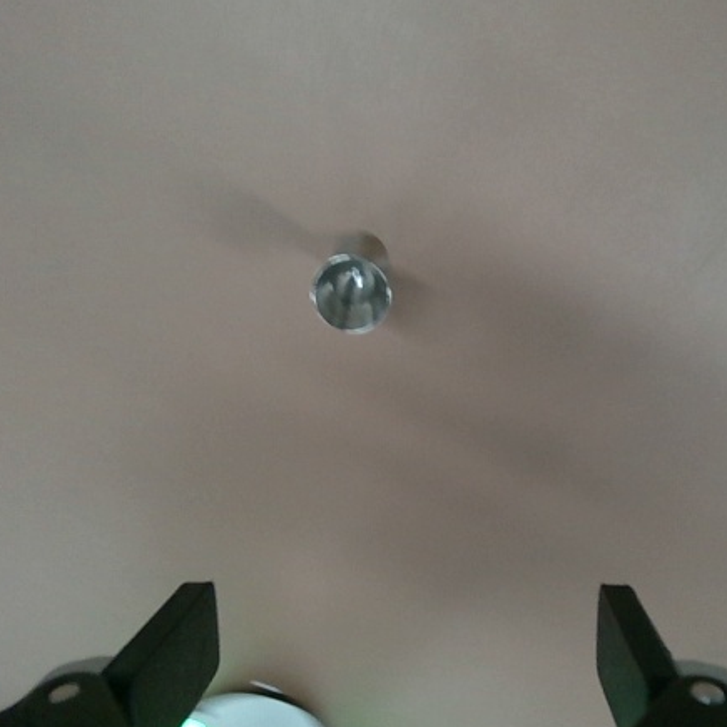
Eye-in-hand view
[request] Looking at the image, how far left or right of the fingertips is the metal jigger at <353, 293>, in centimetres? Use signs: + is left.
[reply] 4.8
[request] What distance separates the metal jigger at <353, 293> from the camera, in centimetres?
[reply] 39.8
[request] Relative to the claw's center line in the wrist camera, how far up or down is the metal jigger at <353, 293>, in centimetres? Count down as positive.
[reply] -9.3
